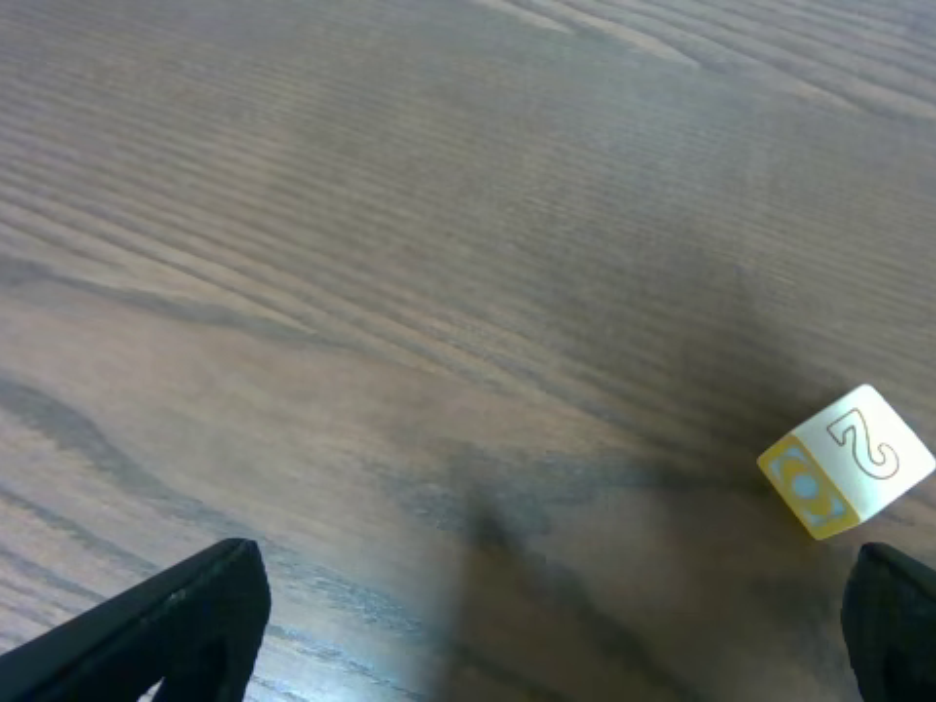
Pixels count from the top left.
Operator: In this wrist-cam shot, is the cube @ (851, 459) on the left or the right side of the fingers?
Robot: Right
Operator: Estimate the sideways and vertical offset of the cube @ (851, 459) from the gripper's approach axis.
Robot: Right 3.2 in / down 1.2 in
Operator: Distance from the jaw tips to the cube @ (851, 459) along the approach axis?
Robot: 2.8 in
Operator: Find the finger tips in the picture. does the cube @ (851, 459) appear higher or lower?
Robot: Higher
